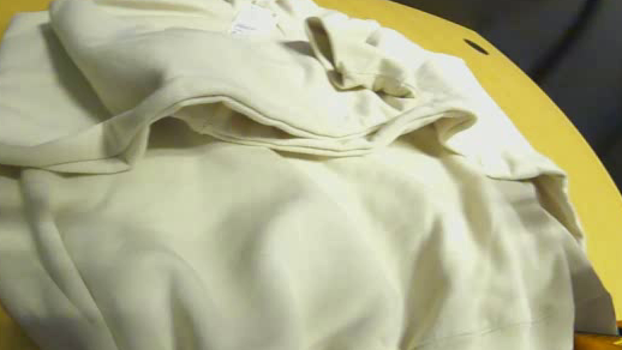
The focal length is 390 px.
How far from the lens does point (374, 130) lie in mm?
262

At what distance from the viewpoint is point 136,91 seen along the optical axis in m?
0.175

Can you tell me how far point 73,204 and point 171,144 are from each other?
6.5cm

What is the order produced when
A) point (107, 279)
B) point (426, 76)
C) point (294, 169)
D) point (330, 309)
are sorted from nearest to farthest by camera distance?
point (107, 279) → point (330, 309) → point (294, 169) → point (426, 76)

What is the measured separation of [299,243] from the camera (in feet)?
0.544

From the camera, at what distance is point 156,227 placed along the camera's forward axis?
0.496 ft

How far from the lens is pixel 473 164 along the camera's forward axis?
277 millimetres

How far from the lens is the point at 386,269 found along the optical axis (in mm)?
182

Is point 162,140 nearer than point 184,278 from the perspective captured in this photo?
No

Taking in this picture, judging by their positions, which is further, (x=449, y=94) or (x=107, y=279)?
(x=449, y=94)

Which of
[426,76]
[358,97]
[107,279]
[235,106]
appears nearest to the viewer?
[107,279]

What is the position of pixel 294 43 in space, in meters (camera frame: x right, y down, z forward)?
(-0.005, -0.133, 0.331)

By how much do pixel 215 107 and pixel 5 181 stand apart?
11.4 cm

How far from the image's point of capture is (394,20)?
57.8 cm

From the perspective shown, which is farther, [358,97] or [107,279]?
[358,97]

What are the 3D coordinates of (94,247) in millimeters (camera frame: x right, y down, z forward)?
(-85, 32, 131)

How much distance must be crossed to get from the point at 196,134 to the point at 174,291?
0.104 m

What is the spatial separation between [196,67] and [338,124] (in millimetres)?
100

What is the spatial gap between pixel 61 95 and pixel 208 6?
0.756 feet

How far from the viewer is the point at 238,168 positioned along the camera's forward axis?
19.3cm

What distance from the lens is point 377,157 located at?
0.818 ft

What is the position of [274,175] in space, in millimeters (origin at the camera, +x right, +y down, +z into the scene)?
(-19, 0, 196)

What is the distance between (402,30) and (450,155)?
354 millimetres
